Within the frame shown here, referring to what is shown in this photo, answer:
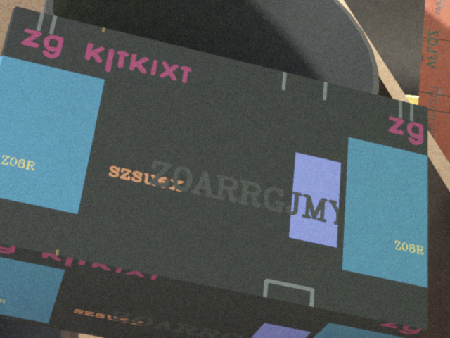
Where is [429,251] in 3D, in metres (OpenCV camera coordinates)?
(0.091, 0.037, 0.434)

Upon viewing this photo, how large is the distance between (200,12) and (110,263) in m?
0.296

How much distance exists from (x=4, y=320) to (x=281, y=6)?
23.0 cm

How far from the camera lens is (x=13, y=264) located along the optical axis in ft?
1.012

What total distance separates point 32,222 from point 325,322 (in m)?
0.101

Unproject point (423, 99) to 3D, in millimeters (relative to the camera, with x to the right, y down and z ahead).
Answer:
(123, -43, 604)

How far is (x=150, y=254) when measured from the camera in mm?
307

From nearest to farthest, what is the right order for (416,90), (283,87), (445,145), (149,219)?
(149,219) < (283,87) < (445,145) < (416,90)

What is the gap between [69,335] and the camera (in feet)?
1.704

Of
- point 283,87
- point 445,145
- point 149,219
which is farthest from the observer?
point 445,145

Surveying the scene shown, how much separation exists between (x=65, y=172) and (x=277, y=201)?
7.1cm

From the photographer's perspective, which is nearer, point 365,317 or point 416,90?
point 365,317

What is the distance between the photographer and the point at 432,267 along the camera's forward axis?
1.411ft

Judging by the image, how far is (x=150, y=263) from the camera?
30.5 cm

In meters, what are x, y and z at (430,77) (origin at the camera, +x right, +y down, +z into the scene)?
(0.126, -0.056, 0.596)

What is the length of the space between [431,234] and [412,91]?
569 millimetres

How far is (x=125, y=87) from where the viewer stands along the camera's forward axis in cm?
33.3

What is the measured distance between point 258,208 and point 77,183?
0.060 m

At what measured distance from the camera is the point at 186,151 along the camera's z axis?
12.90 inches

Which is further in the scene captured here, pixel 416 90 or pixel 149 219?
pixel 416 90

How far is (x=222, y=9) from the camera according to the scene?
0.569 metres

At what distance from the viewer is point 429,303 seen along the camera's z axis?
43.6cm
